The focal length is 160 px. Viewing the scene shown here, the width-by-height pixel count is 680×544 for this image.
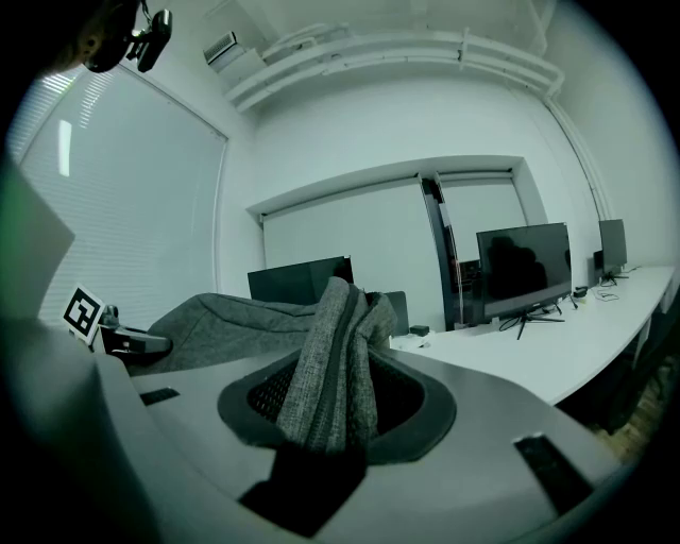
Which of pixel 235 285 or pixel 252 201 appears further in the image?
pixel 252 201

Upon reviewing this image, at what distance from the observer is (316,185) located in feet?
3.318

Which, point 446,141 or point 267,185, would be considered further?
point 267,185

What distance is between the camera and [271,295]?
2.689ft

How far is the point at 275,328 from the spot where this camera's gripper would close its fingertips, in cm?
15.6

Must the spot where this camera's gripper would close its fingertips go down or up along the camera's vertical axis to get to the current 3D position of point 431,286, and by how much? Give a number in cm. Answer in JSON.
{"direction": "down", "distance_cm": 4.7}

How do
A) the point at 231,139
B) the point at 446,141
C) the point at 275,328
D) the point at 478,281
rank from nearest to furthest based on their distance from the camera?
the point at 275,328, the point at 478,281, the point at 446,141, the point at 231,139

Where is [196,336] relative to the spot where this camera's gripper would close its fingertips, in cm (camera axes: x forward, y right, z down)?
(10.3, -23.9, 6.0)

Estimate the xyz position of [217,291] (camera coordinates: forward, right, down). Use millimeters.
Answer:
(867, -771, 135)

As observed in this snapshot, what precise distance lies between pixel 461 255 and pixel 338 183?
0.956 metres

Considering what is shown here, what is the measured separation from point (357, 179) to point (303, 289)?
79.6cm

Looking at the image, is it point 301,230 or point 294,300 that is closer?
point 294,300

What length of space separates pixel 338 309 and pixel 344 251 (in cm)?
98.6

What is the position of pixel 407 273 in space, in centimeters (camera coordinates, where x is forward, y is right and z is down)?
(95.6, 42.3, 2.1)

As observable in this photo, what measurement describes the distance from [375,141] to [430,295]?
1.067 m

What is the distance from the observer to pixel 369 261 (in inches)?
40.37

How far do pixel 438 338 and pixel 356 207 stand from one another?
928 millimetres

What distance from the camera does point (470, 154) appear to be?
2.360 ft

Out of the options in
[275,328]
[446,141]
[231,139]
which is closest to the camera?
[275,328]

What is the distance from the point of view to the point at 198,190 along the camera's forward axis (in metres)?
0.762

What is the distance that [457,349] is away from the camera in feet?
1.675

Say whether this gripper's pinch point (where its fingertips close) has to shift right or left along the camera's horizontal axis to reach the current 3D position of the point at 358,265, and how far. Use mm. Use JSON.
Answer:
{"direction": "right", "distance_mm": 132}

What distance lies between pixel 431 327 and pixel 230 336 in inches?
41.41

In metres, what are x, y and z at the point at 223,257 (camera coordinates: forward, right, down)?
(0.926, -0.765, -0.083)

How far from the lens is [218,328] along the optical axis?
22.6cm

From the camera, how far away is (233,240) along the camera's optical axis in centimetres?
101.2

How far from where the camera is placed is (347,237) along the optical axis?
1.069 m
